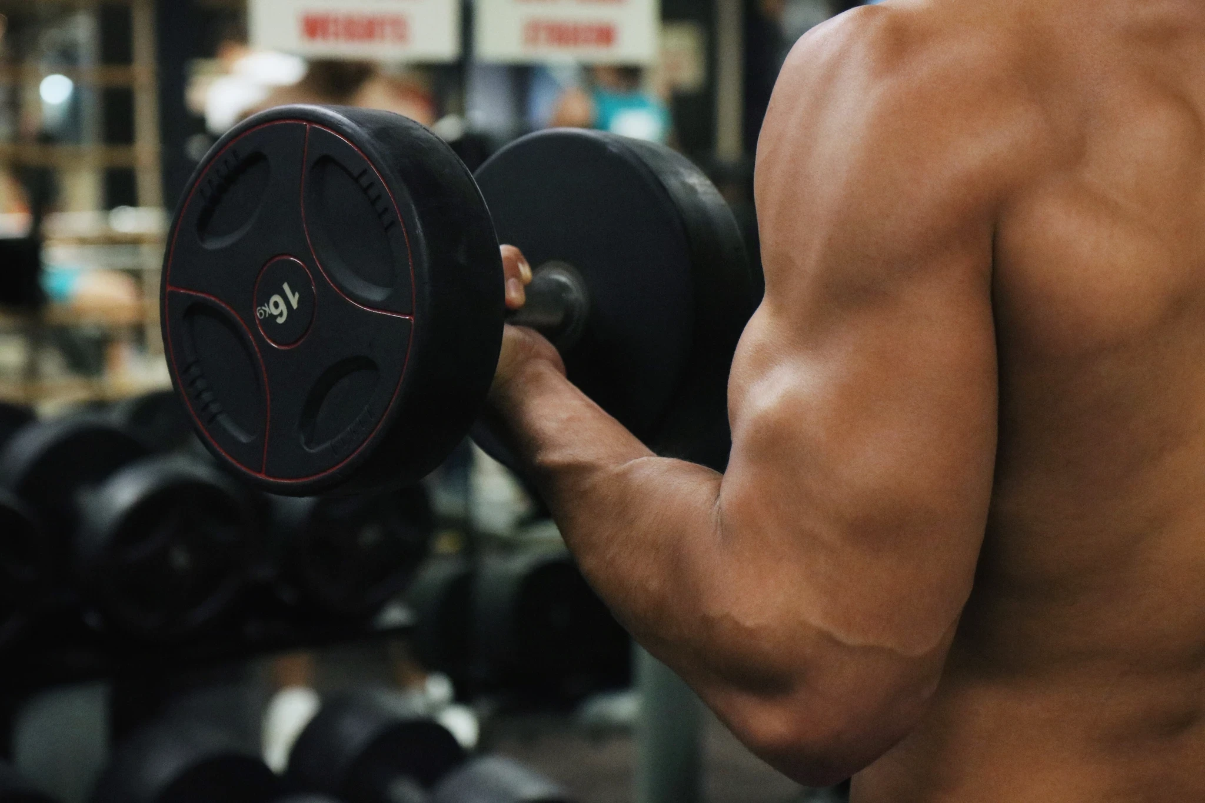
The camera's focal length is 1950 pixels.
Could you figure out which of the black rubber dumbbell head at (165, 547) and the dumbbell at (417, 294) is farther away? Probably the black rubber dumbbell head.
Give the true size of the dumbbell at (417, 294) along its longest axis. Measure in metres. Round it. 0.3 metres.
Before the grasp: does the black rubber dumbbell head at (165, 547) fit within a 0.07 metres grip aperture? nope
